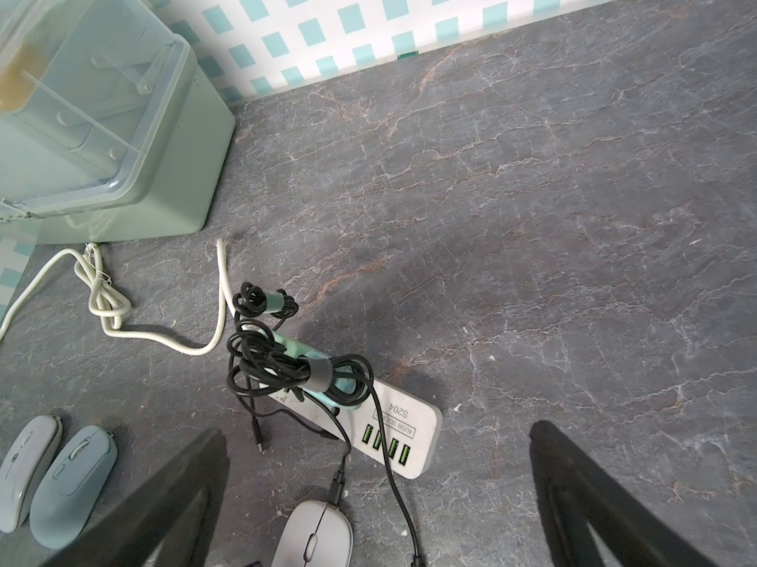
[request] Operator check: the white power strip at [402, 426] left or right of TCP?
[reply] Right.
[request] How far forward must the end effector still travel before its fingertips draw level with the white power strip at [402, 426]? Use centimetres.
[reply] 10.6cm.
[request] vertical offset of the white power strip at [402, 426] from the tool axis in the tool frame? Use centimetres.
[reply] Down: 11.7cm.
